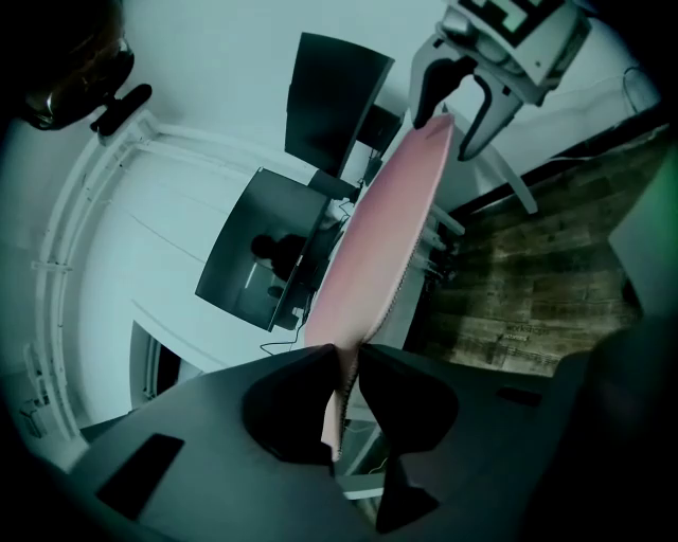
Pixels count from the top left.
By my estimate, pixel (442, 191) is 35 inches from the camera.
Depth comparison of pixel (250, 246) and pixel (458, 223): the farther is pixel (458, 223).
The range from the camera to pixel (434, 295) is 39 inches.
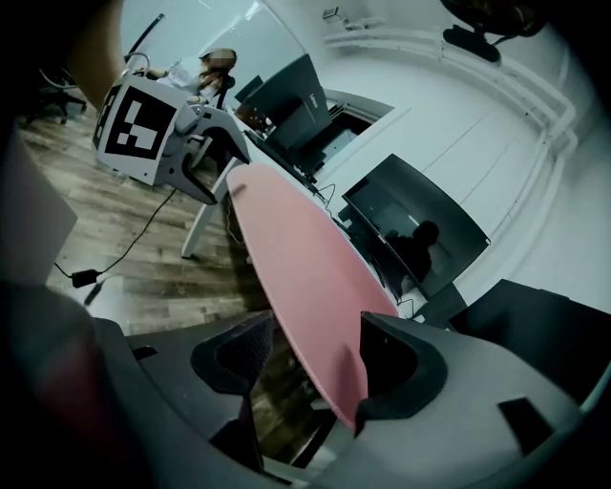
By my estimate, pixel (322, 185) is 42 inches from the camera.
Depth comparison of pixel (242, 265) and pixel (440, 238): the farther is pixel (242, 265).
The range from the camera to pixel (393, 144) is 33 inches.
